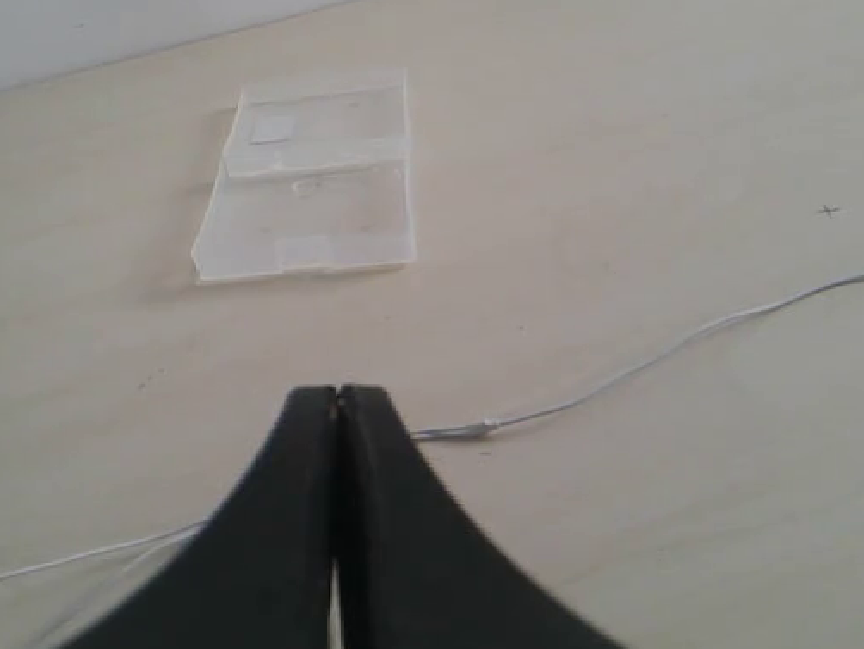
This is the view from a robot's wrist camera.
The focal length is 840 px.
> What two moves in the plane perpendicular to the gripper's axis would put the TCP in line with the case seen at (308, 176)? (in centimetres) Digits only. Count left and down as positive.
1.8, 7.5
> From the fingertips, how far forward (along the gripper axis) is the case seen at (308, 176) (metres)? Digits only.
0.364
